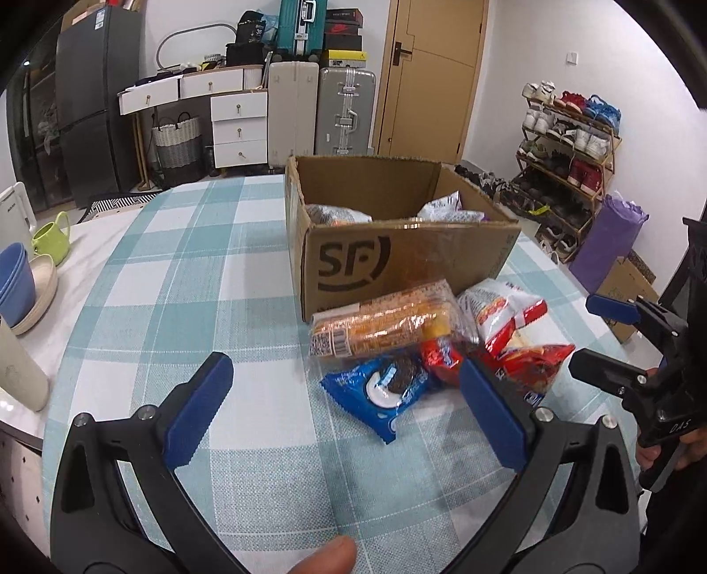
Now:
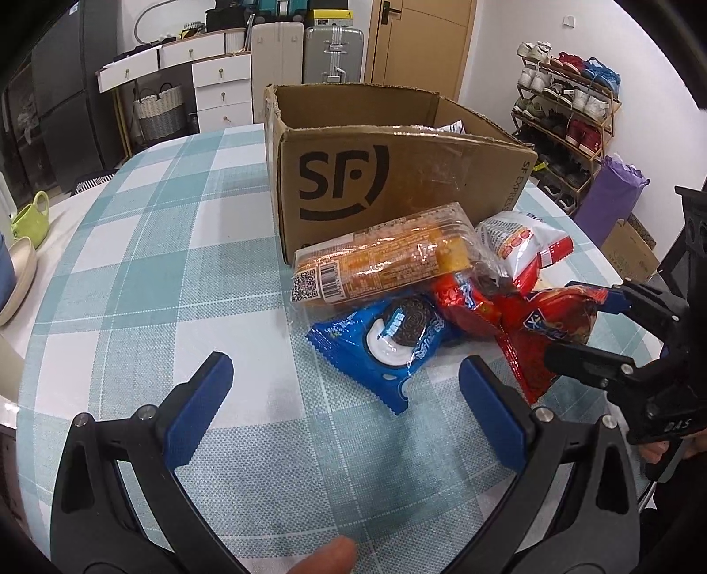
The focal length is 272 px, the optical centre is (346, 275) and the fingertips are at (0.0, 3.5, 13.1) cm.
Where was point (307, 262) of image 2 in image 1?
[322, 325]
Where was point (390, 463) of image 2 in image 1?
[381, 480]
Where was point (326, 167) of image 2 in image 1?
[340, 253]
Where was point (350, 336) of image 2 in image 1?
[354, 384]
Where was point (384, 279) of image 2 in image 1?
[381, 343]
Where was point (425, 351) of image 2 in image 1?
[410, 397]
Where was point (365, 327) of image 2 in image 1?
[366, 378]
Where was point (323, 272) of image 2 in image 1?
[335, 335]
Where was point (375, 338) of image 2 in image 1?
[372, 386]
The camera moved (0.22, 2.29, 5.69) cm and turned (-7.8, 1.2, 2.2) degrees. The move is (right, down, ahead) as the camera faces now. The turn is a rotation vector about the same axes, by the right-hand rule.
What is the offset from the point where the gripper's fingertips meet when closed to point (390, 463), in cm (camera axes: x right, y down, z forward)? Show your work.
Match in image 1: (381, 480)
Lens distortion: too large to triangulate
Depth by eye ≈ 14.4 cm
Right of the camera ≈ 2.8 cm
Down from the camera ≈ 12.2 cm
Offset = (right, down, depth) − fingertips = (2.8, 12.2, 14.4) − (0.0, 3.5, 13.1) = (2.8, 8.7, 1.3) cm
Between the fingers? no
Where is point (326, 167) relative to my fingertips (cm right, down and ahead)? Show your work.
Match in image 1: (340, 253)
Lens distortion: too large to triangulate
Depth by eye ≈ 17.3 cm
Right of the camera ≈ -1.4 cm
Down from the camera ≈ -7.3 cm
Offset = (right, down, depth) − fingertips = (-1.4, -7.3, 17.3) − (0.0, 3.5, 13.1) = (-1.4, -10.8, 4.2) cm
Between the fingers? no
